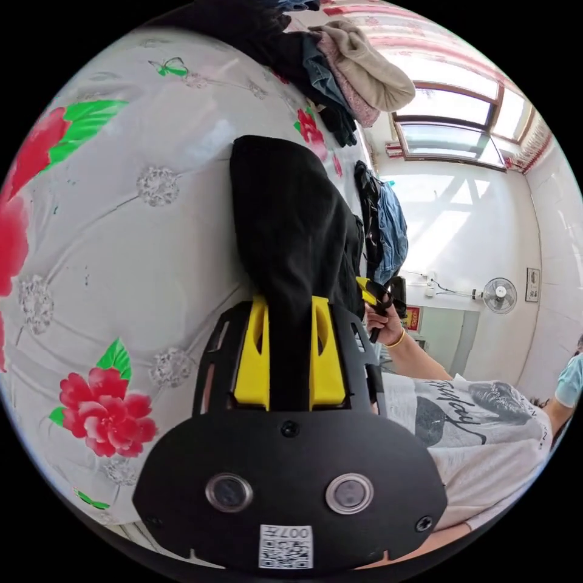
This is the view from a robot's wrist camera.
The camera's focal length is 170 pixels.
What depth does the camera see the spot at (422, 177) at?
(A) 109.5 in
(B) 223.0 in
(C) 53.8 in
(C)
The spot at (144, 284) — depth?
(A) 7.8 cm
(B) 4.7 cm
(A)
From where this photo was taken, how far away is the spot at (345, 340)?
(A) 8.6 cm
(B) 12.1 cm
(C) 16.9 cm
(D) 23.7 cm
(A)
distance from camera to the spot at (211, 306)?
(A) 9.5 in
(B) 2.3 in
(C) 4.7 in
(C)
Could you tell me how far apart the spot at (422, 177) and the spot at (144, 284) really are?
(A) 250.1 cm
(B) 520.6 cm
(A)
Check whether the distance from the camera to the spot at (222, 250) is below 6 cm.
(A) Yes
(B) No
(B)
